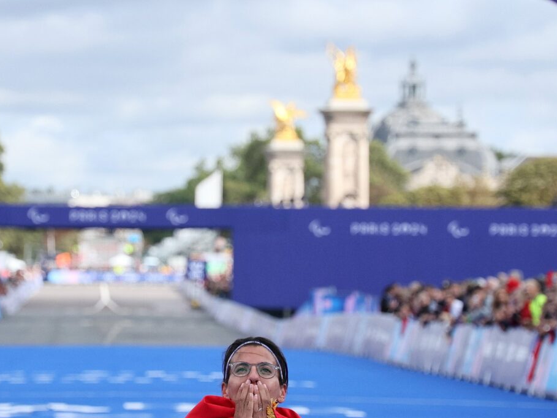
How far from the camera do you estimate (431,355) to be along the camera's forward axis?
3613 cm

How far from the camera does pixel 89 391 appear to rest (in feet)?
85.0

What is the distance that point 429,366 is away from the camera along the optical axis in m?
36.1

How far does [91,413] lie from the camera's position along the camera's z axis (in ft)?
69.3

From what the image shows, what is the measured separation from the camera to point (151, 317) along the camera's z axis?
75.4 meters

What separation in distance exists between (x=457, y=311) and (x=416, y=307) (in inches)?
190

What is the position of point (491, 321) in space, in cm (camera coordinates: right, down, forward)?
(369, 195, 3157)

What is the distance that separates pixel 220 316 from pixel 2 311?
10.9 metres

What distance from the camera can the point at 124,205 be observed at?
70386mm

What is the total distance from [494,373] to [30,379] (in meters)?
7.67

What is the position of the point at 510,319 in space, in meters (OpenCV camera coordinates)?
(3.79, 1.80, 29.84)

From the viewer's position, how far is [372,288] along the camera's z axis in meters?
65.5

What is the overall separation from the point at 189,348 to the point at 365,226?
18.8 meters

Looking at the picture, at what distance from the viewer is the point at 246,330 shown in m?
60.3

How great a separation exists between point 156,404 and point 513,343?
325 inches

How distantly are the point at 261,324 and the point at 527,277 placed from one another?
49.2 ft

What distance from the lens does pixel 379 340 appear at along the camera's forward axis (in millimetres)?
42709

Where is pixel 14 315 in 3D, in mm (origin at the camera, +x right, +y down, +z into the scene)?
(-11267, 4535, 77338)
